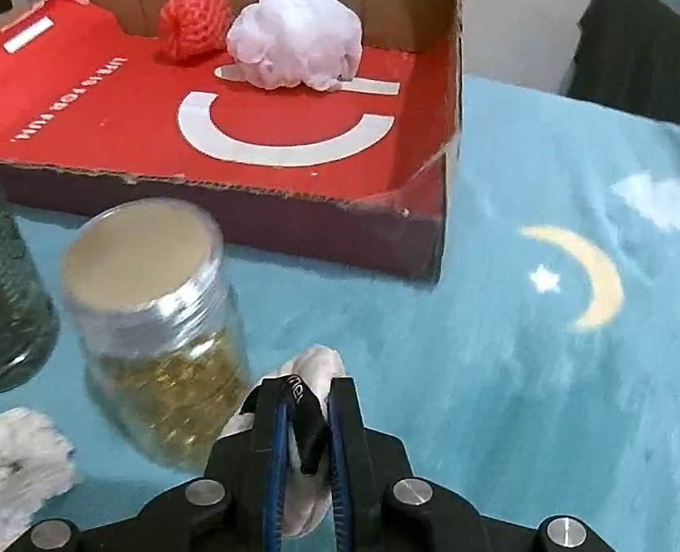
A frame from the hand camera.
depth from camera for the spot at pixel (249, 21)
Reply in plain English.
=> Depth: 11.4 in.
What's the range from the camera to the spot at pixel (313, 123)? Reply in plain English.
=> I'd estimate 11.4 in.
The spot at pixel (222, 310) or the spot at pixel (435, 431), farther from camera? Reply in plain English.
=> It would be the spot at pixel (435, 431).
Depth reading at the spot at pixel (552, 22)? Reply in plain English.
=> It's about 41.6 in away.
